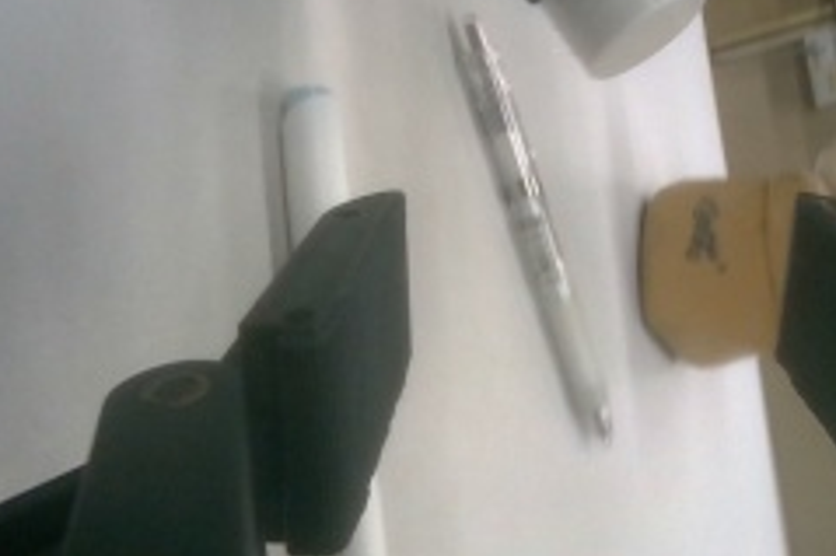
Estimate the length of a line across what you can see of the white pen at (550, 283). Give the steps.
Physical size ≈ 14.7 cm
Edge pixels: (464, 23), (602, 438)
Size in the image = √((602 - 464)² + (438 - 23)²) = 437 px
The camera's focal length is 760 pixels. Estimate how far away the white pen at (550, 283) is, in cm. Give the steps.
Distance from the camera = focal length × physical size / size in the image = 760 × 14.7 / 437 = 25.6 cm
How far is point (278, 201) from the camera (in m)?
0.161
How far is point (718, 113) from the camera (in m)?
1.844
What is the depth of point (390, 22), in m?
0.210
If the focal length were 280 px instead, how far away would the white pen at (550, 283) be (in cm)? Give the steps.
Distance from the camera = focal length × physical size / size in the image = 280 × 14.7 / 437 = 9.4 cm
